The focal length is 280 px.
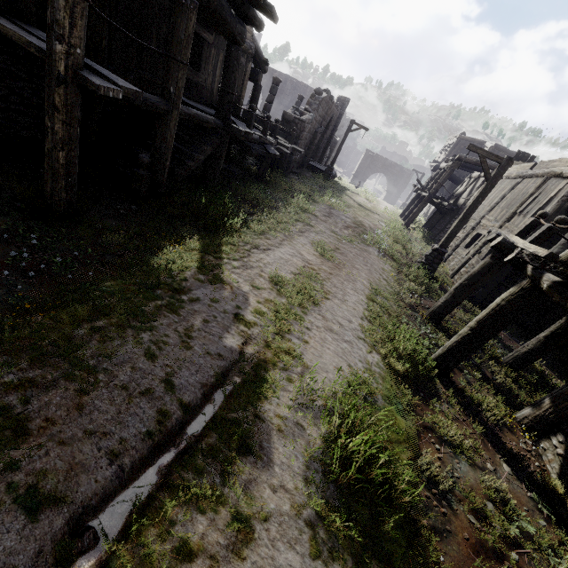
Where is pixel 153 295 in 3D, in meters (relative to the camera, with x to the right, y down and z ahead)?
(-1.91, 0.16, 4.18)

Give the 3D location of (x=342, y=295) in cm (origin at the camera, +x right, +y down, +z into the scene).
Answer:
(135, 26, 659)

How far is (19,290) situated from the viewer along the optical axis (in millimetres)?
3531

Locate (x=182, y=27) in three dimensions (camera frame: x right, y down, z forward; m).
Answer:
(-1.97, -4.99, 5.52)

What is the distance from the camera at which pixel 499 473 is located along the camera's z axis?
4.44 m

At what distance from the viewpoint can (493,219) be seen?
13203mm

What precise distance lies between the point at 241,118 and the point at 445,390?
12.8m

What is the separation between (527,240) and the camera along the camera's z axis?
19.0ft

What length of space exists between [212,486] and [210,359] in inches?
56.8

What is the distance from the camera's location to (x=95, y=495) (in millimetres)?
2191

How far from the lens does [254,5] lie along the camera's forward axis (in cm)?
655

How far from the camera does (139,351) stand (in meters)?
3.33

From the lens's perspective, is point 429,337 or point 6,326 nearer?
point 6,326

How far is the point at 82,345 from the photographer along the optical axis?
3055mm

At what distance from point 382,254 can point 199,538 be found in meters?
10.6

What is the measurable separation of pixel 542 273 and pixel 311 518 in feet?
16.1

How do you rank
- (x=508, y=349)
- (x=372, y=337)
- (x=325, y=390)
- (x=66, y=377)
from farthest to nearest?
1. (x=508, y=349)
2. (x=372, y=337)
3. (x=325, y=390)
4. (x=66, y=377)

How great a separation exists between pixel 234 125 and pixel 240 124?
2.50 ft

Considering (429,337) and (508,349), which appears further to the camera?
(508,349)

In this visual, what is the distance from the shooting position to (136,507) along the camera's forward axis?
2.24 meters

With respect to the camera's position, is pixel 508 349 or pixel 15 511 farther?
pixel 508 349

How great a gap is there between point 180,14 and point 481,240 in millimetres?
13865

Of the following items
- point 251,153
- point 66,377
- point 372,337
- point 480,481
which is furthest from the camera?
point 251,153
